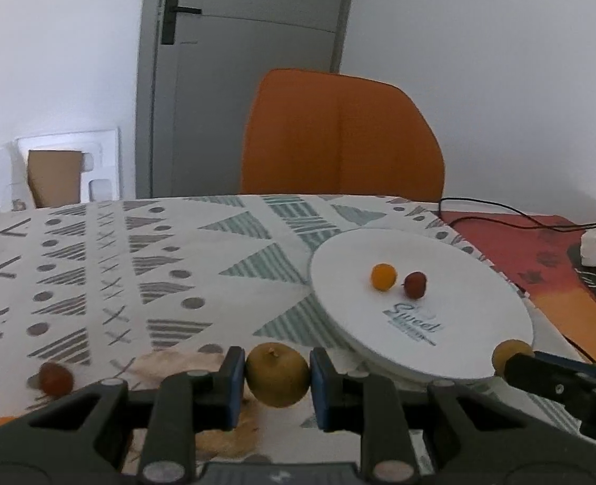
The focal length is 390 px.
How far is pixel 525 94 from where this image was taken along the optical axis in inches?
33.82

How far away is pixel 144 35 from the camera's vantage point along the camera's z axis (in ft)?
4.313

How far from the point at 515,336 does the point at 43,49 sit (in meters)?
1.707

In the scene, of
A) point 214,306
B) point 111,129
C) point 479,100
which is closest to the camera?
point 214,306

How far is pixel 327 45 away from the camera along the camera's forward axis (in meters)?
1.632

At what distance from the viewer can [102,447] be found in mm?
64

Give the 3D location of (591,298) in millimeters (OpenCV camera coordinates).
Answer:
(433, 74, 452)

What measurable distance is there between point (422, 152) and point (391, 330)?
625 mm

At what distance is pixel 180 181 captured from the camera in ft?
5.505

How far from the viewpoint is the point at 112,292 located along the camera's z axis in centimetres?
29.7

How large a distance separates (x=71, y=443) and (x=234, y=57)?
66.10 inches

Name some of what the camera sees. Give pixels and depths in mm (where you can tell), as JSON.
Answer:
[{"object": "orange chair", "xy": [338, 134], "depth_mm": 822}, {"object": "crumpled beige scrap", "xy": [177, 365]}, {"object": "red-orange mat", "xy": [546, 271], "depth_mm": 499}, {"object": "small orange fruit", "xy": [383, 276], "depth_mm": 360}, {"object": "small reddish fruit", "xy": [55, 378], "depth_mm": 200}, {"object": "dark red fruit", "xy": [415, 283], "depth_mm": 356}]

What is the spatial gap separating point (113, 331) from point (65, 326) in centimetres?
3.9

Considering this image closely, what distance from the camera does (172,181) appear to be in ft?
5.461

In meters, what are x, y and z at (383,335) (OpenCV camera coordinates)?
(0.071, 0.075, 0.310)

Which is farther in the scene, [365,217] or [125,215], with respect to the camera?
[365,217]

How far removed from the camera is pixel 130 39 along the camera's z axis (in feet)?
4.296

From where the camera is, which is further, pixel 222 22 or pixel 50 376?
pixel 222 22
